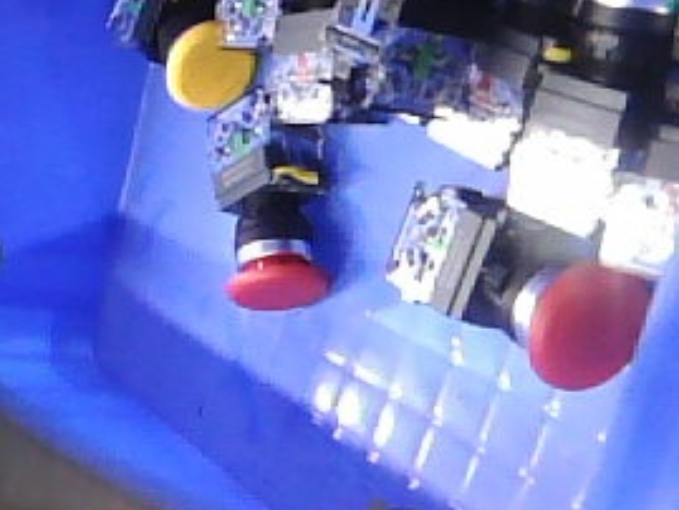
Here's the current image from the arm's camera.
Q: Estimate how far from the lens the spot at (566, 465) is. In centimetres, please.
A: 37.5 centimetres
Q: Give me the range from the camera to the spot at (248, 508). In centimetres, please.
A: 47.4 centimetres
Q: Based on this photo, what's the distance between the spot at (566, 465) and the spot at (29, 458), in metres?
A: 0.236 metres
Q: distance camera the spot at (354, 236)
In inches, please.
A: 17.8 inches
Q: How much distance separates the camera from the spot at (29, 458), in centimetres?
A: 16.8 centimetres
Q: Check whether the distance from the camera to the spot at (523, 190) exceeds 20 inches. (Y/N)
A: N
